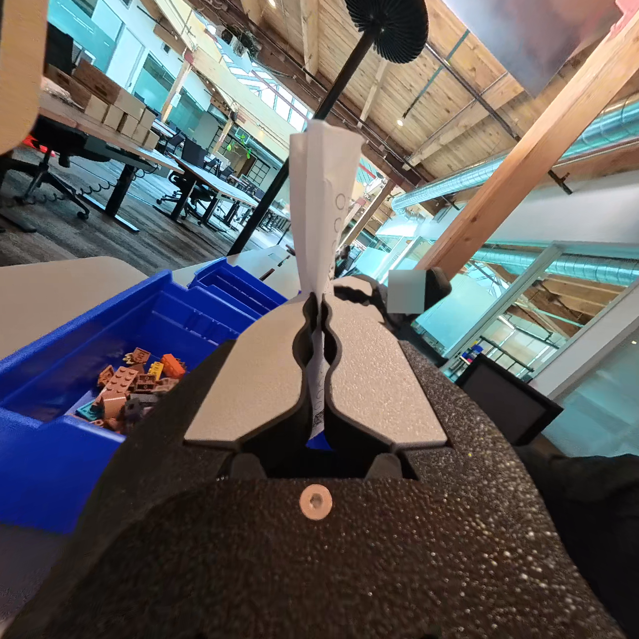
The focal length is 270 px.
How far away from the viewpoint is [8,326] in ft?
0.799

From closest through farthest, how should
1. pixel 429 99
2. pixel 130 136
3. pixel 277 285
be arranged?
pixel 277 285 < pixel 130 136 < pixel 429 99

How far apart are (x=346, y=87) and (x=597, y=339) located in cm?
550.7

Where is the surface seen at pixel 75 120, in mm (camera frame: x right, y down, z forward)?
(-1299, -1059, 1425)

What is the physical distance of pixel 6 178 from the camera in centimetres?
198.3

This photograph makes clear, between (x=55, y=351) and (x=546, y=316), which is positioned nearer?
(x=55, y=351)

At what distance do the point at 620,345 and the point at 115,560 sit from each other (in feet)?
9.066

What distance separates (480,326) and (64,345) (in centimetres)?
333.0

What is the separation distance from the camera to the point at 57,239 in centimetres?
178.2

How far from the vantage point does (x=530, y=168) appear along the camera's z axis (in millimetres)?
1433

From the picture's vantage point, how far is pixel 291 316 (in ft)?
0.348

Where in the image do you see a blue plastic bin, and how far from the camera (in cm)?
(86, 345), 19.3 cm

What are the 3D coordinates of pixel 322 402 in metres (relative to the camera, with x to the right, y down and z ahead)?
(0.002, 0.044, 0.143)

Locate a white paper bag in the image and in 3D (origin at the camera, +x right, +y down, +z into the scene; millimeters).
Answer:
(321,193), at (1, -48, 101)

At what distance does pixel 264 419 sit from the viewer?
67 mm

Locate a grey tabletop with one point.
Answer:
(52,294)

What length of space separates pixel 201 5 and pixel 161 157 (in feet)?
14.977

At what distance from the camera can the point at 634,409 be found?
5.619 feet

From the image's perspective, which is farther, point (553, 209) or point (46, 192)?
point (553, 209)

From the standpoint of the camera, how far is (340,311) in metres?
0.110
